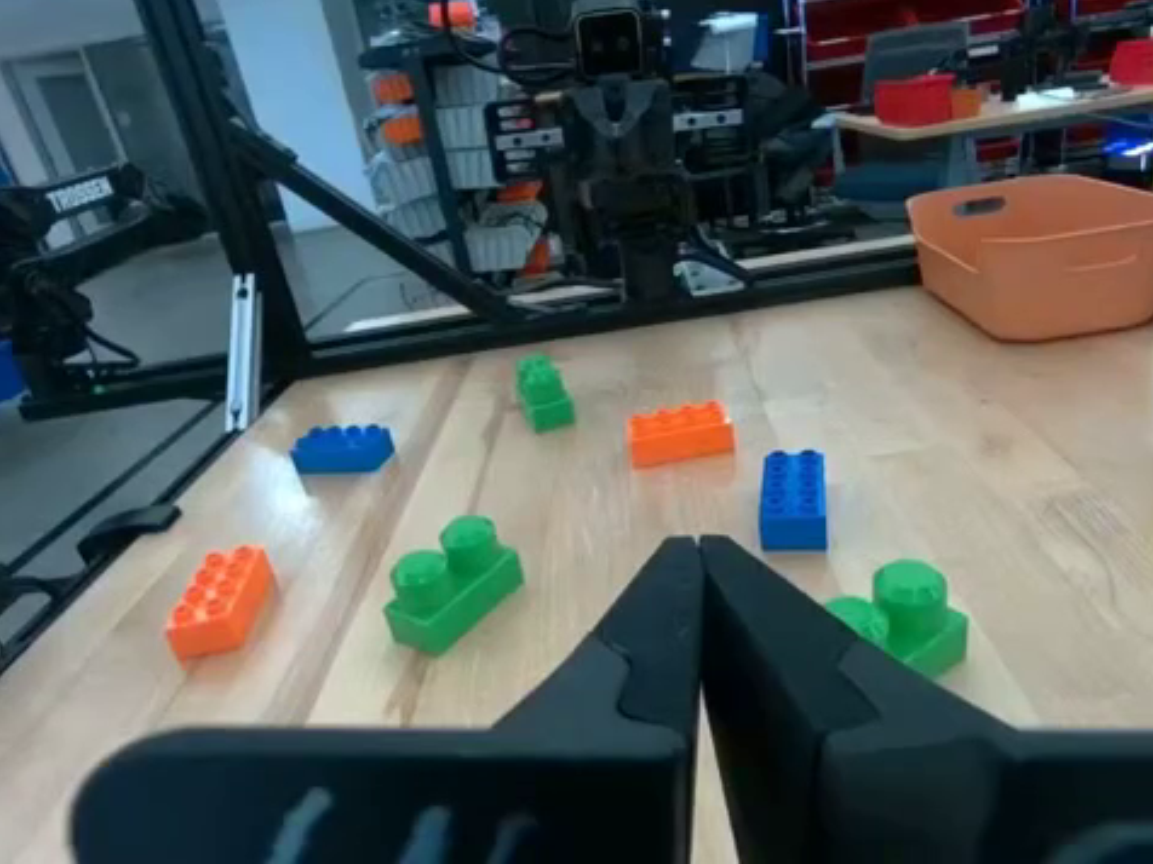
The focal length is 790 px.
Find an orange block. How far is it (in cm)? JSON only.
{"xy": [686, 432], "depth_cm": 47.5}
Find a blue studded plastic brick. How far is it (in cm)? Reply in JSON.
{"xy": [793, 502], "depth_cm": 38.3}
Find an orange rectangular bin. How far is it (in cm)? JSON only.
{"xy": [1045, 248], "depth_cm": 51.3}
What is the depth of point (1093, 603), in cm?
31.7
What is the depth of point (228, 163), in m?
0.672
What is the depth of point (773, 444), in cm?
48.3
